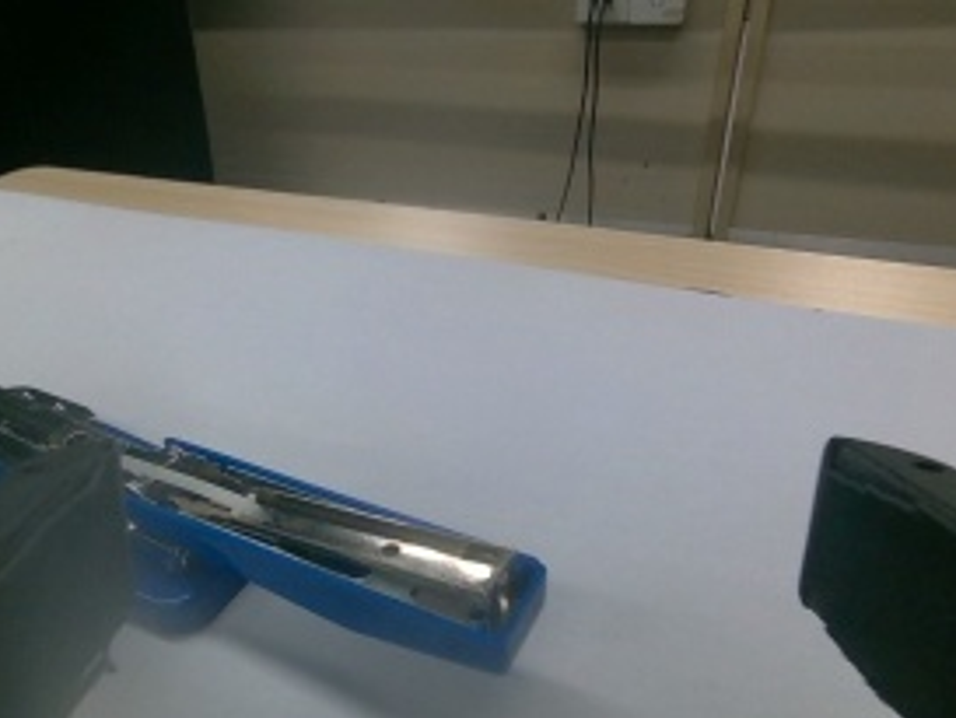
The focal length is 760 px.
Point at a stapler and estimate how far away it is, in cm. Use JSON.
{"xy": [418, 586], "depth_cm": 15.7}
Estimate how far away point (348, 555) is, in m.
0.167
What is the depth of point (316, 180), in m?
1.608
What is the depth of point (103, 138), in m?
1.098
